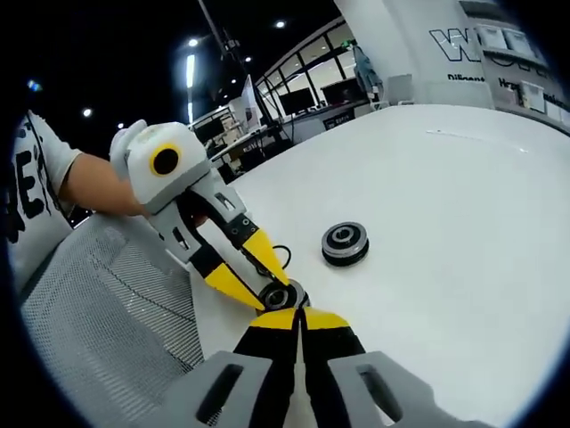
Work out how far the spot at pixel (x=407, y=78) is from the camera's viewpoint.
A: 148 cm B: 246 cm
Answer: A
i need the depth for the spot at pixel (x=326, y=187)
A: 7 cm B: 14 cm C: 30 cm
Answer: C
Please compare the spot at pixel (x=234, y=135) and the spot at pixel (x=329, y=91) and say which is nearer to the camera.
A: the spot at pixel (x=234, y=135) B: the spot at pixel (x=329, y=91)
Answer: B
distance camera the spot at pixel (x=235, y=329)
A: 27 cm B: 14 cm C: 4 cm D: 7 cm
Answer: B
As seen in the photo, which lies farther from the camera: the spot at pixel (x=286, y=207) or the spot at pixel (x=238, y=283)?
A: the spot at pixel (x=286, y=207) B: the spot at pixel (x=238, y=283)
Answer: A
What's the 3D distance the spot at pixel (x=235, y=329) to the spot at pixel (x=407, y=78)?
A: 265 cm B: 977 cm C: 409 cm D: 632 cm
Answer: A
